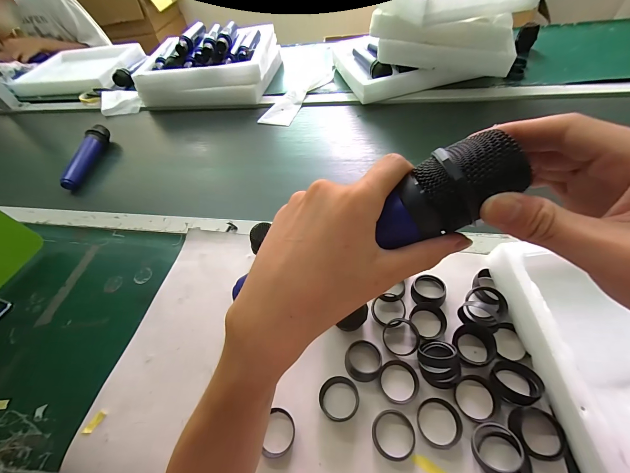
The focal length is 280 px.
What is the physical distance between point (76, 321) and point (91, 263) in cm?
10.3

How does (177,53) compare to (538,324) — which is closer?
(538,324)

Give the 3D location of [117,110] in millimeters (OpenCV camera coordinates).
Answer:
(-573, -364, 813)

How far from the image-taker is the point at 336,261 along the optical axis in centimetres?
14.0

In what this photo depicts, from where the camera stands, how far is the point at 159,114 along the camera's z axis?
86.2cm

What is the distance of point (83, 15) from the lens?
47.52 inches

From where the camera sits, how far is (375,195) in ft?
0.495

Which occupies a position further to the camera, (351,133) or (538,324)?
(351,133)

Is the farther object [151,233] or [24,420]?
[151,233]

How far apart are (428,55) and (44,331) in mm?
881

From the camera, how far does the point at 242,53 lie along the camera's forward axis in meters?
0.781

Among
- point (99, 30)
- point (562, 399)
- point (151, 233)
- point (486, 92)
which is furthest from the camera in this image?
point (99, 30)

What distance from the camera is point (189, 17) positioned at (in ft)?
7.282

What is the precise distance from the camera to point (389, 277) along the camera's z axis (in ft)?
0.516

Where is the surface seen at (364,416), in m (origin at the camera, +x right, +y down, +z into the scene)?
(0.055, 0.198, 0.307)

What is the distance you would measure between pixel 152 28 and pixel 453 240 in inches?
102.74

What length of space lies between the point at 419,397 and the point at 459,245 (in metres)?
0.227

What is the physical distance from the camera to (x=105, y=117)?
837 mm

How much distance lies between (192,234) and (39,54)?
4.774 ft

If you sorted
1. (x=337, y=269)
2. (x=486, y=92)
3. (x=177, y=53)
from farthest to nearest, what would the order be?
1. (x=177, y=53)
2. (x=486, y=92)
3. (x=337, y=269)

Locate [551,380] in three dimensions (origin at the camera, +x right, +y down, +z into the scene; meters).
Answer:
(0.236, 0.143, 0.280)

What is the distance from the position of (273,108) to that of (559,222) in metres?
0.723

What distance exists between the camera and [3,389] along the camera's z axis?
0.384 metres
